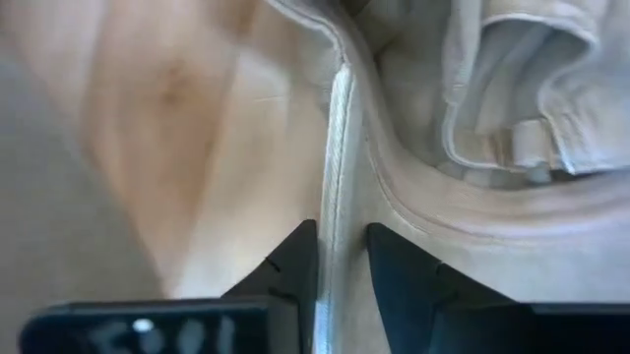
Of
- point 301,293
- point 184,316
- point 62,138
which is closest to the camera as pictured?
point 184,316

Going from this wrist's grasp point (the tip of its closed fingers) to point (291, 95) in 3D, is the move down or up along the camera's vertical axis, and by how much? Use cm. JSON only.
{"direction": "up", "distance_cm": 4.9}

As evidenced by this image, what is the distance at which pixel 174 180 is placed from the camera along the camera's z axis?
11.5cm

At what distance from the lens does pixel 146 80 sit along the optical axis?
0.106m

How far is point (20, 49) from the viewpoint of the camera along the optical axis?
9.3 cm

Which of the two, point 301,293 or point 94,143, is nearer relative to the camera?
point 301,293

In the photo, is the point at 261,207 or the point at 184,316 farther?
the point at 261,207

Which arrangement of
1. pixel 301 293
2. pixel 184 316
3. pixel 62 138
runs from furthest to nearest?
pixel 62 138, pixel 301 293, pixel 184 316

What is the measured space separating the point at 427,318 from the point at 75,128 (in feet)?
0.378

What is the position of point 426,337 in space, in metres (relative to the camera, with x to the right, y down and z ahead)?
(0.022, 0.032, 0.064)

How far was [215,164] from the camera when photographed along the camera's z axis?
11.8cm

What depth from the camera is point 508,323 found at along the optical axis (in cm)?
4.2

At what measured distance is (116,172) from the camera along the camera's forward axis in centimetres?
10.8

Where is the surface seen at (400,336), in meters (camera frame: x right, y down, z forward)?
(0.020, 0.038, 0.077)

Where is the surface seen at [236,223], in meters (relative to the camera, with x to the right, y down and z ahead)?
(-0.031, 0.017, 0.123)

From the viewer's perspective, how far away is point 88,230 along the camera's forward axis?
10.7 centimetres

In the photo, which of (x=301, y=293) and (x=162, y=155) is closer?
(x=301, y=293)

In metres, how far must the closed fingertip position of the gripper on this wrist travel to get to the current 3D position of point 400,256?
0.032

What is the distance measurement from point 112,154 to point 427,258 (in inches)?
4.09

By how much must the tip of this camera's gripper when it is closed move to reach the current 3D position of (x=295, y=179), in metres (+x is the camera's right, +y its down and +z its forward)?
(-0.018, -0.019, 0.011)

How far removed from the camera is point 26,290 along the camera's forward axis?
10.7cm

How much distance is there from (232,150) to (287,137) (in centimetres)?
2.1

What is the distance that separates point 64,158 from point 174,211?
3.8cm

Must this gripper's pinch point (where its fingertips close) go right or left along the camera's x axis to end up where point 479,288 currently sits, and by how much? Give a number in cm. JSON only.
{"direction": "right", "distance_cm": 2.3}

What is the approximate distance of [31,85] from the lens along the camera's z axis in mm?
95
